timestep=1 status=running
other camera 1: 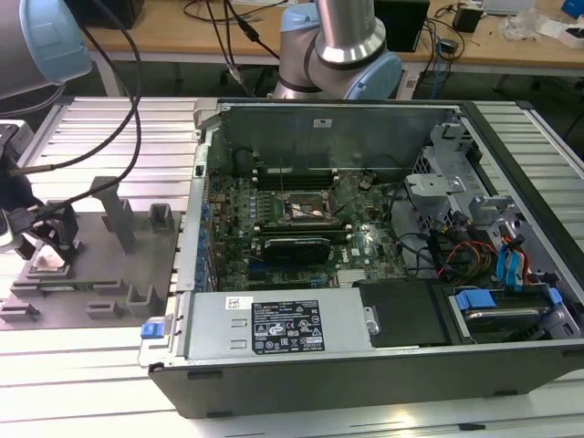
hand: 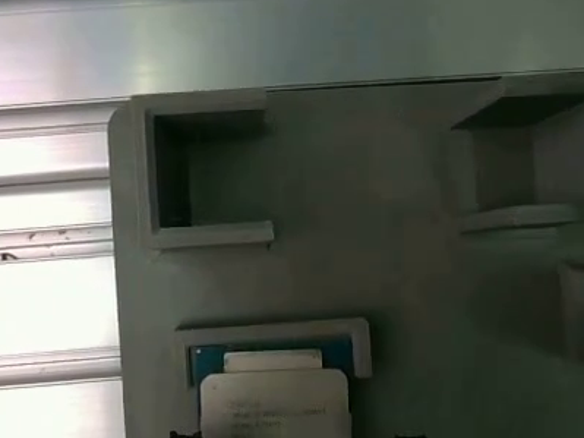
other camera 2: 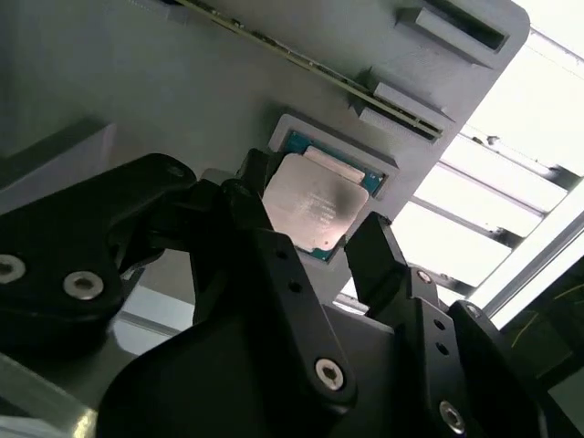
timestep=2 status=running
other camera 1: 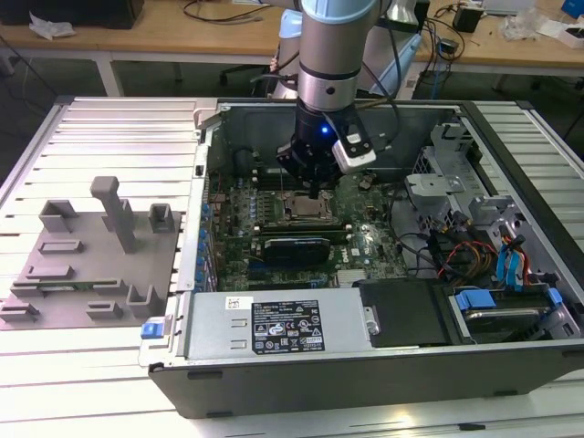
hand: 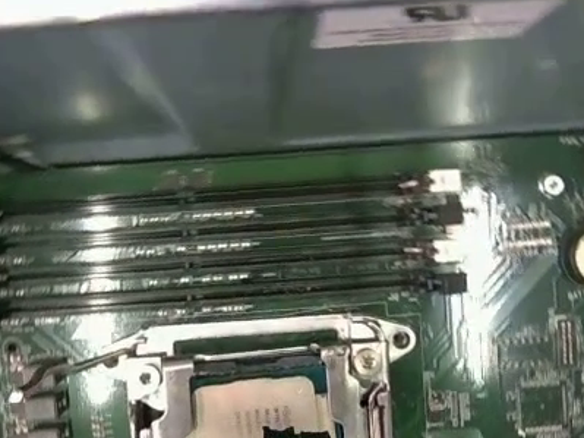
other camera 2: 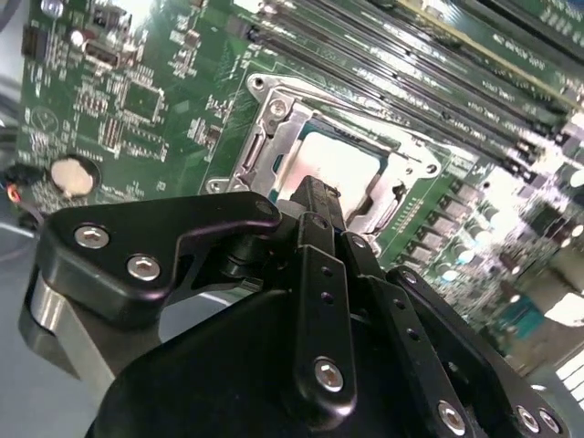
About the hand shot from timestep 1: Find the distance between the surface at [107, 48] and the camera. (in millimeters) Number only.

185

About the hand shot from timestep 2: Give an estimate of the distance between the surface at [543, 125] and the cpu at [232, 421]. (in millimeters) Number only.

135

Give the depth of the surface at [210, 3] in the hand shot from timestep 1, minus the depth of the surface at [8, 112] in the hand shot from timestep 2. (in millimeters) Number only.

68

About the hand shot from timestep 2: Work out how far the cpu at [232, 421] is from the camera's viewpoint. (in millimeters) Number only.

179

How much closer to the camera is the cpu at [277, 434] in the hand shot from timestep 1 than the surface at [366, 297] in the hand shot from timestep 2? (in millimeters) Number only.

26

